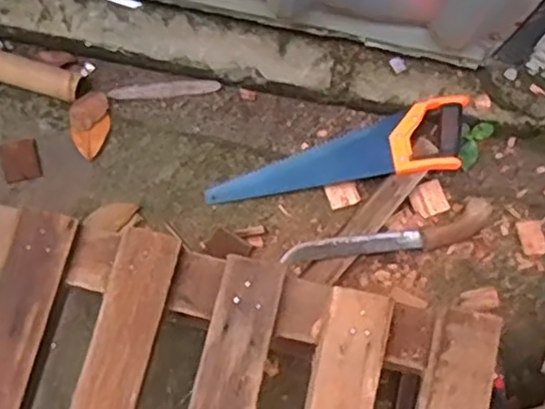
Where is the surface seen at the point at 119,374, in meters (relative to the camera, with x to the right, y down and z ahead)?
(-0.141, 0.157, 0.626)

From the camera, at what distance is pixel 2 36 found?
1.140m

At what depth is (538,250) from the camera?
1102 mm

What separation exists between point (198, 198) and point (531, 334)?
0.578m

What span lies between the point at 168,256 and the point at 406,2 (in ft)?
1.837

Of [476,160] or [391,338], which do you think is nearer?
[391,338]

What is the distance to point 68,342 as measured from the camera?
1.058 m

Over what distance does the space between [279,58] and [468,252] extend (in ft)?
1.449

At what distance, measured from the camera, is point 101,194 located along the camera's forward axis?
42.77 inches

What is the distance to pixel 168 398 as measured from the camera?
1022 mm

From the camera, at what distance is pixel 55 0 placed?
1.095 meters

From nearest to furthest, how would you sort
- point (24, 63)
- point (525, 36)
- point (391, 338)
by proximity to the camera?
1. point (391, 338)
2. point (525, 36)
3. point (24, 63)

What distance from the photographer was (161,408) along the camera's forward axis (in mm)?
1018

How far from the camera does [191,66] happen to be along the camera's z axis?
111.9 cm

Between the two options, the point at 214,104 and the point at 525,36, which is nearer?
the point at 525,36

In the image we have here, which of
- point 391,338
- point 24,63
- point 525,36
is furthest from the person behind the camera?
point 24,63

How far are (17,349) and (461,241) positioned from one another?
727mm

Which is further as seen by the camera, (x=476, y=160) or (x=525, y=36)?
(x=476, y=160)

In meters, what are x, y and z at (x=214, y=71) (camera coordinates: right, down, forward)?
(-0.094, -0.218, 1.114)

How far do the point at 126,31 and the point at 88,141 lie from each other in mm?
189

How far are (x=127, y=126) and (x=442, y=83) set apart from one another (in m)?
0.521

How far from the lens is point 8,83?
1.117 m

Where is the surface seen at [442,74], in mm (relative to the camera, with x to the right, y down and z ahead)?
(275, -210, 1101)
